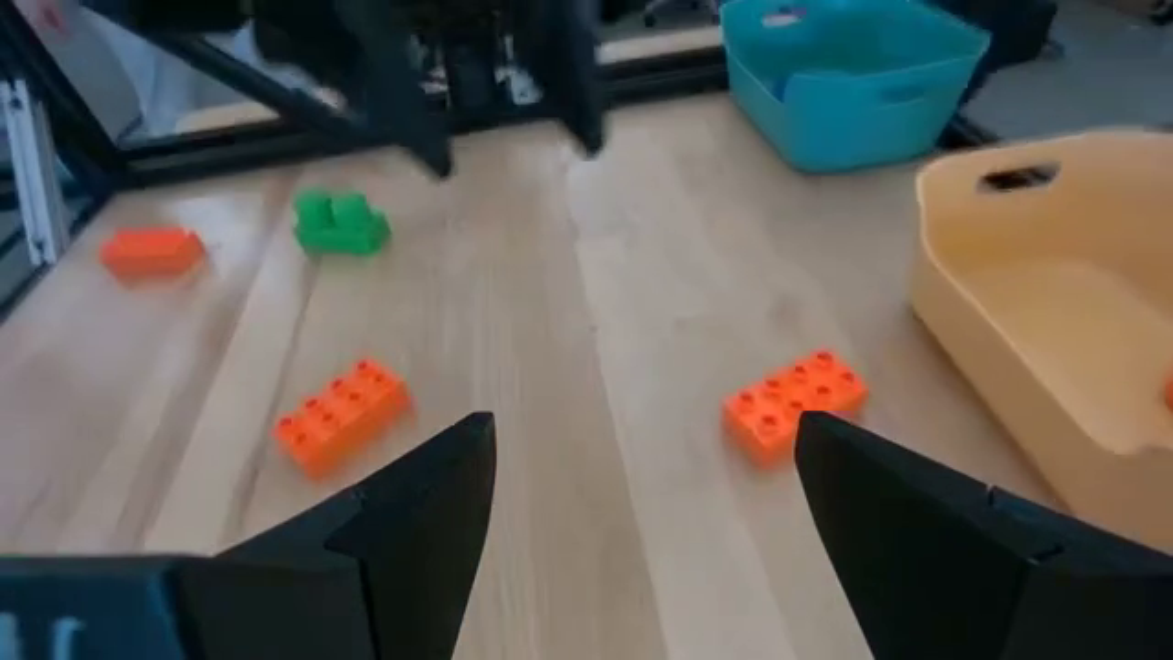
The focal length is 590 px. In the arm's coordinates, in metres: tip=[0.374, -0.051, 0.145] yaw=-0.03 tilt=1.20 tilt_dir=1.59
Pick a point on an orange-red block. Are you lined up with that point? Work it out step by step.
Orange-red block: pixel (816, 384)
Going straight down, the gripper lands: below the picture
Offset right in the picture: about 0.082 m
Offset up in the picture: about 0.126 m
Picture right, in the arm's axes = (cos(yaw), sin(yaw)) = (cos(-0.03), sin(-0.03)) = (1.000, -0.030)
Picture up, in the arm's axes = (-sin(yaw), cos(yaw)) = (0.030, 1.000)
Move = offset right * picture right + offset up * picture up = 0.082 * (1.000, -0.030) + 0.126 * (0.030, 1.000) = (0.086, 0.124) m
New position = tip + move = (0.374, -0.051) + (0.086, 0.124) = (0.460, 0.073) m
Distance to move = sqrt(0.086^2 + 0.124^2) = 0.151 m
Lined up (within 0.02 m)? 0.151 >= 0.02, so no
